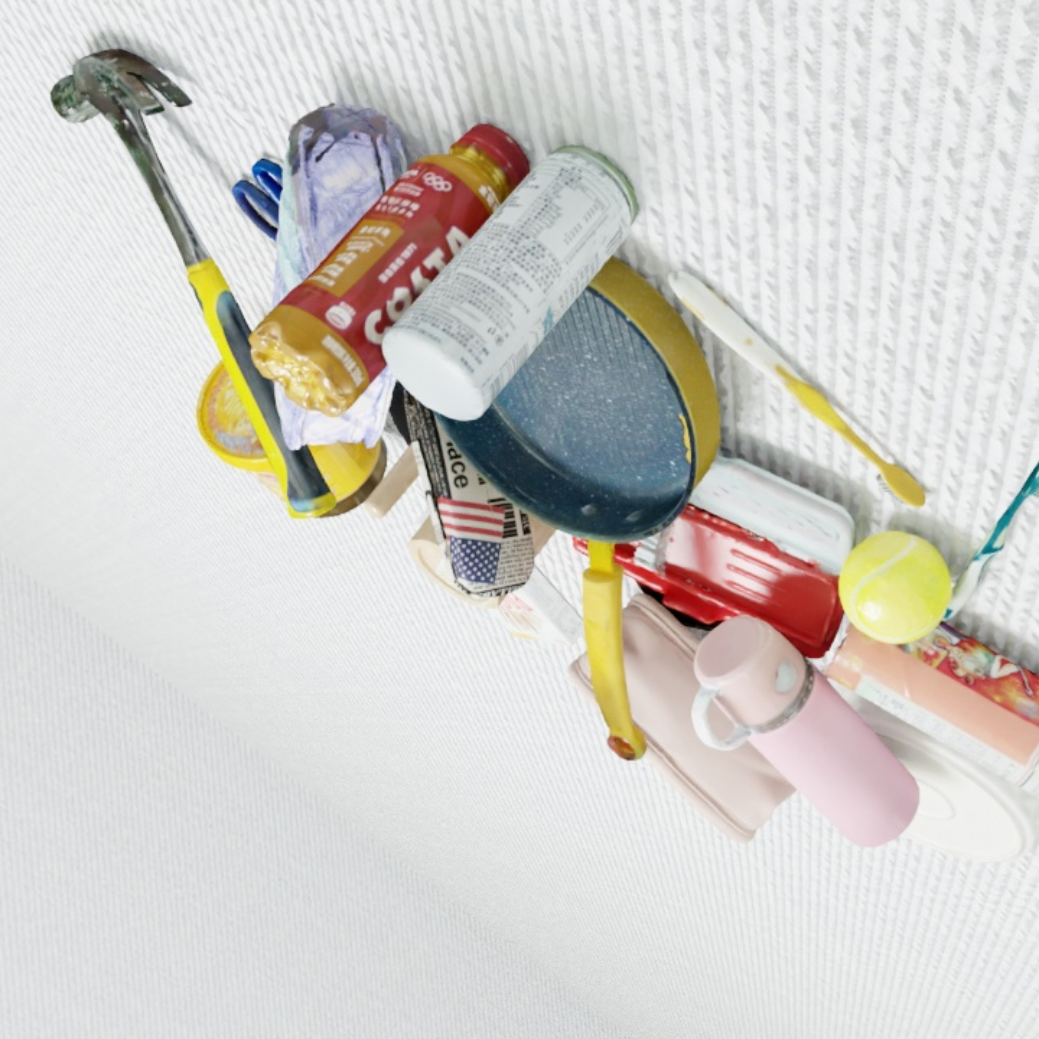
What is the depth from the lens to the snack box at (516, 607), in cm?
115.7
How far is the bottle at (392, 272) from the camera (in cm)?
66.5
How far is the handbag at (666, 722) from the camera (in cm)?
107.6
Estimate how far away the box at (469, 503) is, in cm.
89.9
